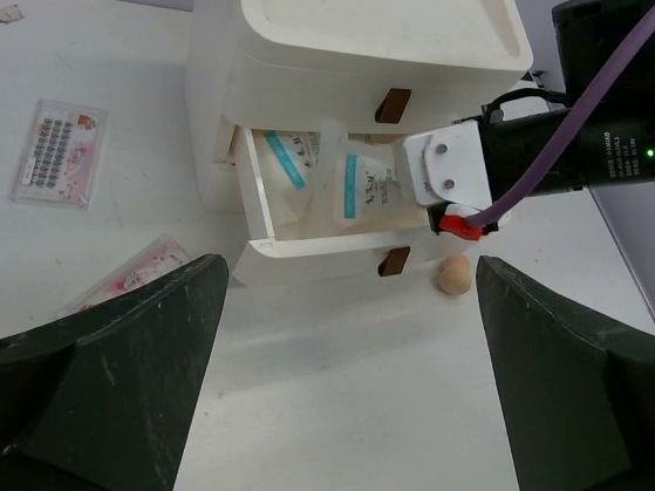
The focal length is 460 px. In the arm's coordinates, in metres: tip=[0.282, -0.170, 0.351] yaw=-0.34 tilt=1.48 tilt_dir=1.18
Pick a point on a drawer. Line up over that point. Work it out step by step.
Drawer: at (277, 257)
Spot straight below the gripper: (201, 421)
Error right in the image ≈ 0.016 m
Error up in the image ≈ 0.094 m
Image right, in the arm's axes = (cos(yaw), sin(yaw)) = (cos(-0.34), sin(-0.34)) = (0.943, -0.333)
Image up, in the arm's axes = (-sin(yaw), cos(yaw)) = (0.333, 0.943)
Move = error right · image right + error up · image up = 0.016 · (0.943, -0.333) + 0.094 · (0.333, 0.943) = (0.046, 0.083) m
New position = tip + move = (0.282, -0.170) + (0.046, 0.083) = (0.328, -0.087) m
Distance to move = √(0.046² + 0.083²) = 0.095 m
Lined up before the move (within 0.02 m)? 0.095 ≥ 0.02, so no
